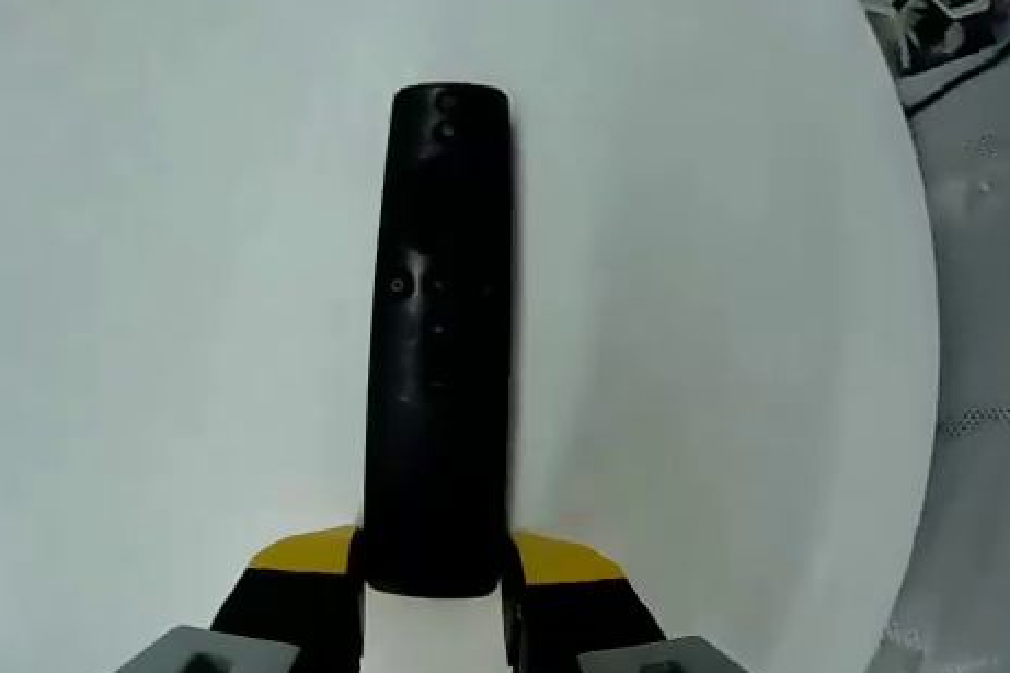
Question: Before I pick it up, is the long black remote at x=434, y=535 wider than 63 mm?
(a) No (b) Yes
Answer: (a)

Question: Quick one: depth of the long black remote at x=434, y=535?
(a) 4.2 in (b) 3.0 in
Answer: (a)

